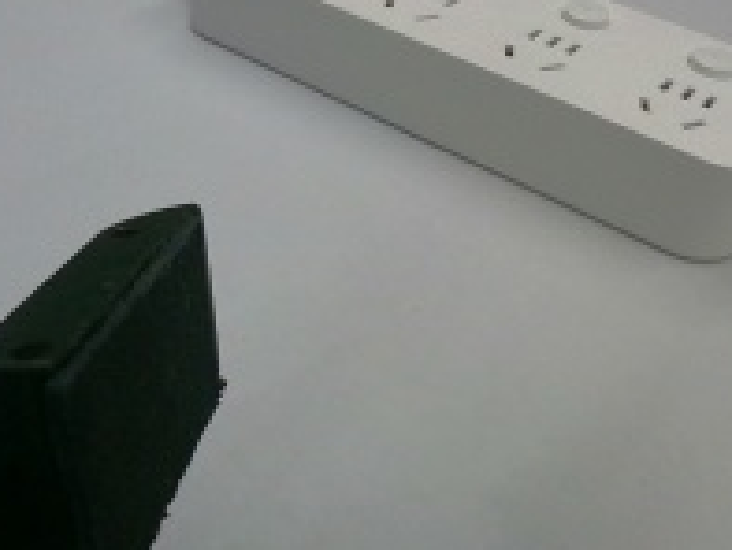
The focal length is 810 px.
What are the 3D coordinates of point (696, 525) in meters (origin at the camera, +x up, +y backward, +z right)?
(-0.050, -0.154, 0.066)

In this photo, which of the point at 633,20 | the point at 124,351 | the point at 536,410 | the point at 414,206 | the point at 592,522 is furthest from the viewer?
the point at 633,20

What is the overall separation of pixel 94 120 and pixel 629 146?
156mm

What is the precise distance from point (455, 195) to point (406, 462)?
92mm

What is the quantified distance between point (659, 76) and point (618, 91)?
1.7cm

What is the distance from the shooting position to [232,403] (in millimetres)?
174

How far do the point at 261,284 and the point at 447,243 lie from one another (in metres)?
0.050

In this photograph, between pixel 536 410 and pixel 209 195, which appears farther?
pixel 209 195

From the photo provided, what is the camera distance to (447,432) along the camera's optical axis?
0.557 ft

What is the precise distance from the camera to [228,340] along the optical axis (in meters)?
0.188

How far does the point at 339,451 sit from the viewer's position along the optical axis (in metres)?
0.166

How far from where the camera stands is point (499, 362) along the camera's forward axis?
0.184 meters

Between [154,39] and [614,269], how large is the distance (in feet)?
0.582

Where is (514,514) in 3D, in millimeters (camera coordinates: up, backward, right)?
(-47, -155, 29)

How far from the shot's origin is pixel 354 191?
0.229 metres

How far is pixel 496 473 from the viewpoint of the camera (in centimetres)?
16.2

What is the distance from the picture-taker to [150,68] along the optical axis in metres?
0.273

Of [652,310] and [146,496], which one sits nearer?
[146,496]

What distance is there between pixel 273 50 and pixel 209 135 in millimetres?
42

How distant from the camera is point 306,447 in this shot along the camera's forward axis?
0.547ft

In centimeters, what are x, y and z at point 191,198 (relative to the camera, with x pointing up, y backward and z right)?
(2.1, -22.5, -4.7)

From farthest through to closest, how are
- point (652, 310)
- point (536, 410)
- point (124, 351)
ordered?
point (652, 310)
point (536, 410)
point (124, 351)

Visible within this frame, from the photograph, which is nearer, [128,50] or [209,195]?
[209,195]
